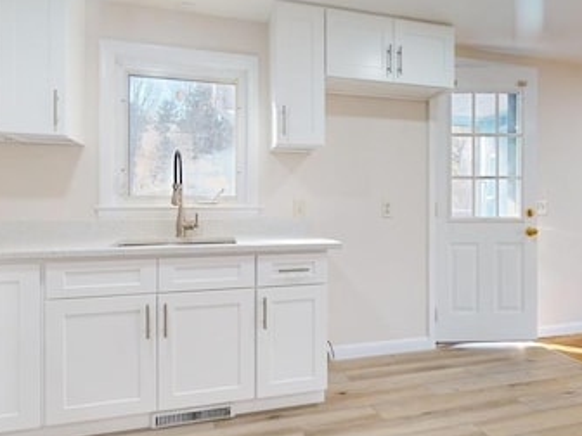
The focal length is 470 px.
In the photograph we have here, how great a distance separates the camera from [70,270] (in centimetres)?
220

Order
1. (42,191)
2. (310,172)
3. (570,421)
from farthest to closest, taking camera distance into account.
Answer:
(310,172) → (42,191) → (570,421)

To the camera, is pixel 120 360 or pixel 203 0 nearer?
pixel 120 360

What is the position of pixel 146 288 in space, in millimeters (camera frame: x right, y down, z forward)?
(-689, 346, 2273)

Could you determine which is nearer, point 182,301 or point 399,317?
point 182,301

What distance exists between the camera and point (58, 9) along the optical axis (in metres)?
2.49

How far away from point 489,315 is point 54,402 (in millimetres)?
3035

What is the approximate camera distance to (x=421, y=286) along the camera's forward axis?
3.50 metres

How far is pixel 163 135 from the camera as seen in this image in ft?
9.94

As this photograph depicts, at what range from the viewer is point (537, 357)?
3.26 m

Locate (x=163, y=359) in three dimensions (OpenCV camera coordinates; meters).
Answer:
(-0.61, 0.70, 2.27)

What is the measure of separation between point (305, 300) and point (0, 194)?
1792mm

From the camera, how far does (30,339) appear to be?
2.14 meters

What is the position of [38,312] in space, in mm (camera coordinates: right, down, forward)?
(-1131, 435, 2157)

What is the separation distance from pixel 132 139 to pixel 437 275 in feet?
7.77

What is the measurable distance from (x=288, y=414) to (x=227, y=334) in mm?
548

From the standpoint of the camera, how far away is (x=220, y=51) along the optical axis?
310 centimetres

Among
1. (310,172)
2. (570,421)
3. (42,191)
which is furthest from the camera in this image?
(310,172)

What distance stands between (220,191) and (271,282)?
2.91 ft

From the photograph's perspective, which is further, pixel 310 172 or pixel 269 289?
pixel 310 172

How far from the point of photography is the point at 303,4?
2.96 metres

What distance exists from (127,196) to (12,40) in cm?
95

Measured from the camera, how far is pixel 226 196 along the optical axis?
10.1 ft
